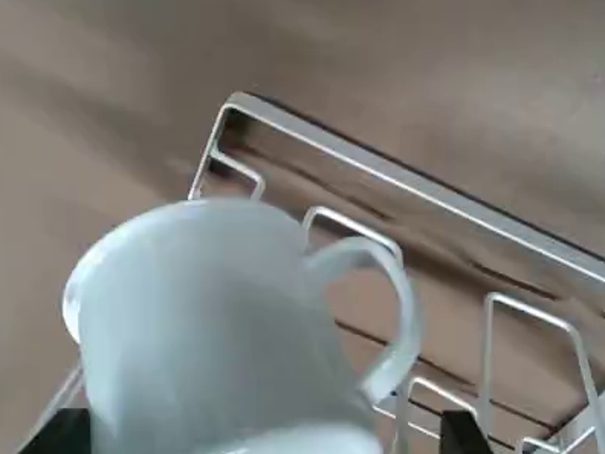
Tell me the up/down offset of the handle relative to the end effector's line of sight in the wrist image.
Estimate: 0.8 in up.

After going 2 in forward, am I still short of the handle? Write 1 for yes and 0 for no.
0

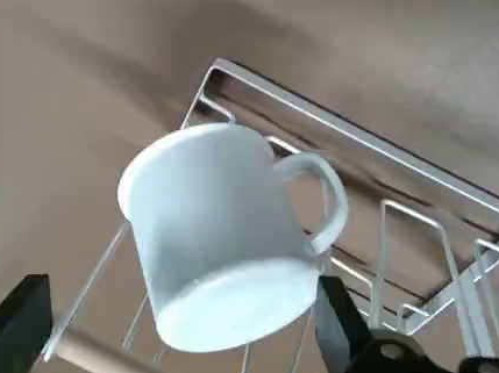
Tell me the up/down offset of the white cup relative to the end effector's line of sight in the wrist image.
Estimate: 0.5 in up.

